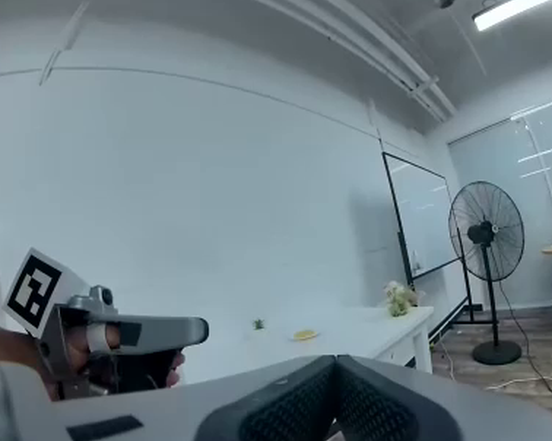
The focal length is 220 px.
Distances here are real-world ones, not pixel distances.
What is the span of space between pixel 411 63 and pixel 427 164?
144.7 cm

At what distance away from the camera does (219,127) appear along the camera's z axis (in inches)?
49.27

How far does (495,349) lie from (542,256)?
155.1 cm

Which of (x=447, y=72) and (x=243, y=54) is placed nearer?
(x=243, y=54)

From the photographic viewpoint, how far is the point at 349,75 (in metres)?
2.21

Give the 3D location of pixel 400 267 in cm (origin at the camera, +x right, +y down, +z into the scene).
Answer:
(107.3, 40.8, 168.6)

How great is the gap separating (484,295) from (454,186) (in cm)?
164.2

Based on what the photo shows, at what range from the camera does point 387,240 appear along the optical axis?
1.69m

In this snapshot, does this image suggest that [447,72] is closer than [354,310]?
No

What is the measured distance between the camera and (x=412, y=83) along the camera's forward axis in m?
2.03

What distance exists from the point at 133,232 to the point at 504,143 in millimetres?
3772

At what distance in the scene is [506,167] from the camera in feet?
6.10

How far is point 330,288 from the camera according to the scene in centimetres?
128.8

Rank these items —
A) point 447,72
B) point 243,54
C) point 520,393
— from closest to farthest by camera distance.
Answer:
point 520,393, point 243,54, point 447,72

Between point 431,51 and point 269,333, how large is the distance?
12.896 ft

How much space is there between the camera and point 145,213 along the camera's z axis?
96.1 centimetres

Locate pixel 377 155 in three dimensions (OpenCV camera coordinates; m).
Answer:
(0.958, -0.662, 1.984)

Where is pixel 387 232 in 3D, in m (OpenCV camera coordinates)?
(0.941, 0.094, 1.718)

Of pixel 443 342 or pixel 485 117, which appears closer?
pixel 443 342

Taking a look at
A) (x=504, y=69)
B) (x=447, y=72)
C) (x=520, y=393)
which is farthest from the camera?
(x=447, y=72)

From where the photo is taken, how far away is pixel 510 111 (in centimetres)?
174.8

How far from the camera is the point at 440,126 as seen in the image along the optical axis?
2.67 metres

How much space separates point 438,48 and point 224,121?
327.9 centimetres
